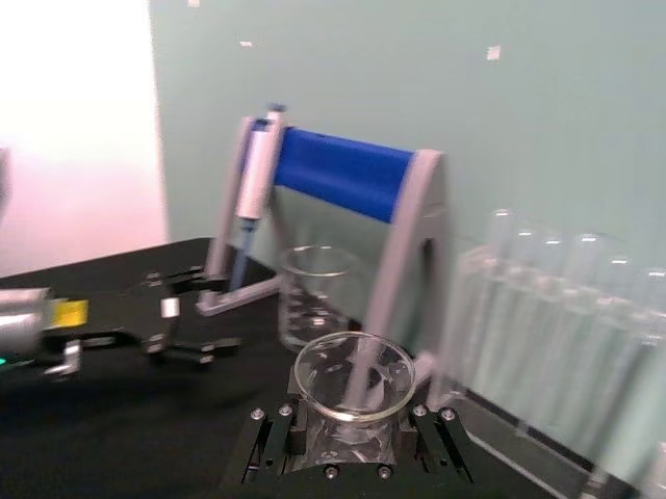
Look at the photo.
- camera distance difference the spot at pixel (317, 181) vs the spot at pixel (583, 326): 7.3 cm
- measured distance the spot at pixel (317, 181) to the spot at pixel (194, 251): 42.5 cm
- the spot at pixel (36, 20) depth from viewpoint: 77.9 cm
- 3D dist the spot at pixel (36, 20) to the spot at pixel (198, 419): 83.4 cm
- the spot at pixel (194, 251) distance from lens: 78.4 cm
